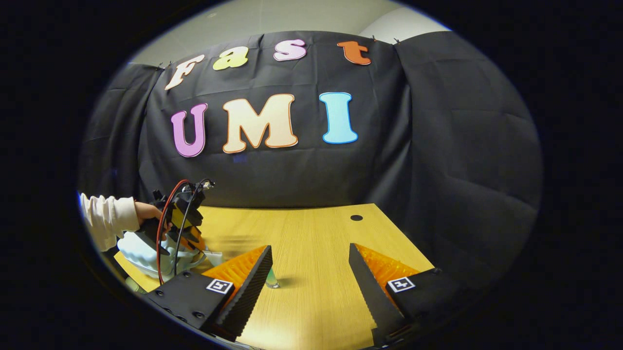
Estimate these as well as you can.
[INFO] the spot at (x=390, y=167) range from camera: 79.3 centimetres
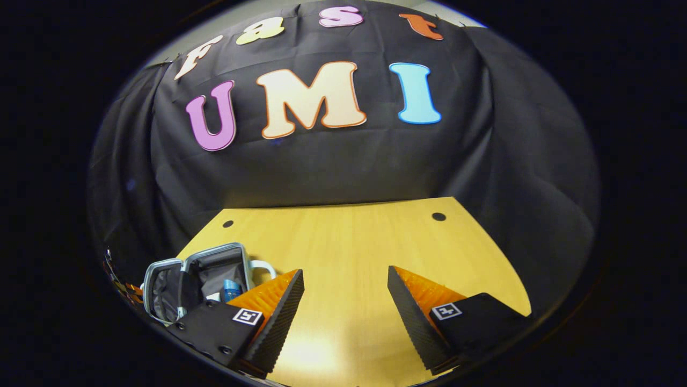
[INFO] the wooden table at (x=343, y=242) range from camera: 52.1 centimetres
